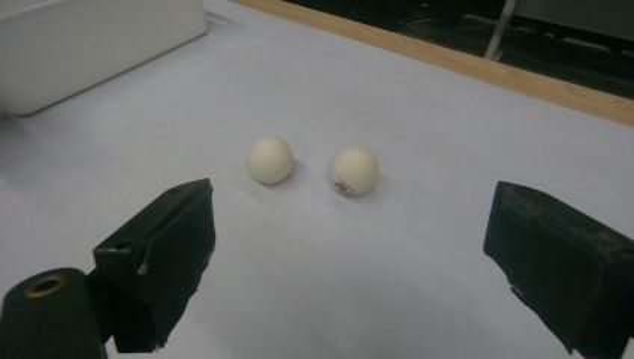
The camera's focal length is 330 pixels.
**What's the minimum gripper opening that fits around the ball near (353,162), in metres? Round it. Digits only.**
0.04

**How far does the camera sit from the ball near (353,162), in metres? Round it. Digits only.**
0.25

